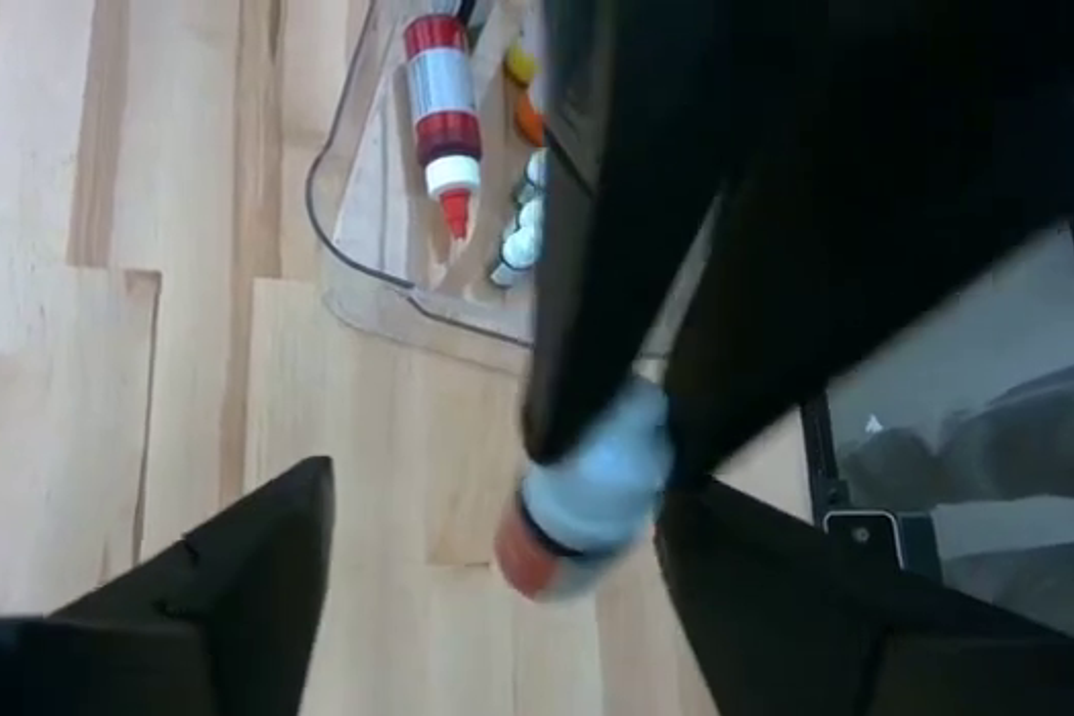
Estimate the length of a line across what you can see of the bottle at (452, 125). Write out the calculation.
Actual span ~ 3.1 cm
Edges: (416, 130), (477, 122)
Span in pixels = sqrt((477 - 416)**2 + (130 - 122)**2) = 62 px
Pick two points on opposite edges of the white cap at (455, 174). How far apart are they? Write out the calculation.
Actual span ~ 2.7 cm
Edges: (427, 178), (479, 171)
Span in pixels = sqrt((479 - 427)**2 + (178 - 171)**2) = 52 px
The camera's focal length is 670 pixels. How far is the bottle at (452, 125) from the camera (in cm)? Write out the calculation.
Depth = focal length * actual span / span in pixels = 670 * 3.1 / 62 = 33.5 cm
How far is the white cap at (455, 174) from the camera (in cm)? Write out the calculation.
Depth = focal length * actual span / span in pixels = 670 * 2.7 / 52 = 34.8 cm
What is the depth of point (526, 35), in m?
0.372
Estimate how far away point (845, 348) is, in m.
0.065
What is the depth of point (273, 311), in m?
0.332
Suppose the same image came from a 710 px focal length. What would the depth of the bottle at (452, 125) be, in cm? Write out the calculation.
Depth = focal length * actual span / span in pixels = 710 * 3.1 / 62 = 35.5 cm
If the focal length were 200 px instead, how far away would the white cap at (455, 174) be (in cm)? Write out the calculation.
Depth = focal length * actual span / span in pixels = 200 * 2.7 / 52 = 10.4 cm
